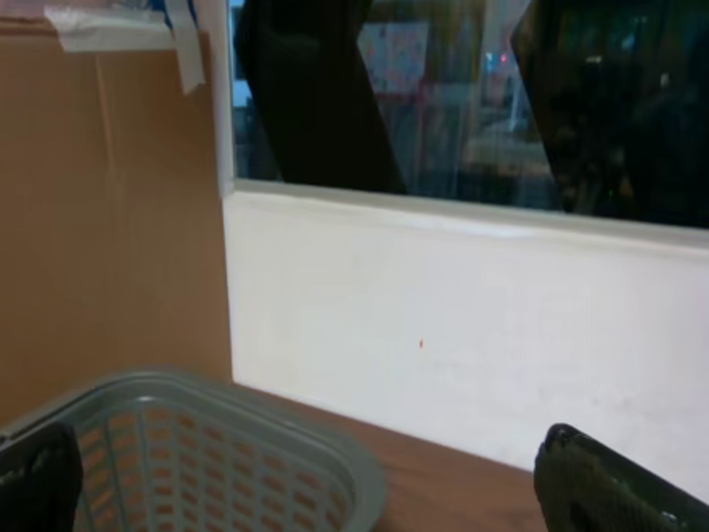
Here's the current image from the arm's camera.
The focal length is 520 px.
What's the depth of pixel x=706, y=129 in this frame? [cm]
62.0

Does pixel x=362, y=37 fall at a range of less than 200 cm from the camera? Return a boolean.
True

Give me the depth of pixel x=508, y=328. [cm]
74.0

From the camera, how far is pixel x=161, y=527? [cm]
53.5

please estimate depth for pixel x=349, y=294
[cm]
81.1

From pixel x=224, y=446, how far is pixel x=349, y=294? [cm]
37.6

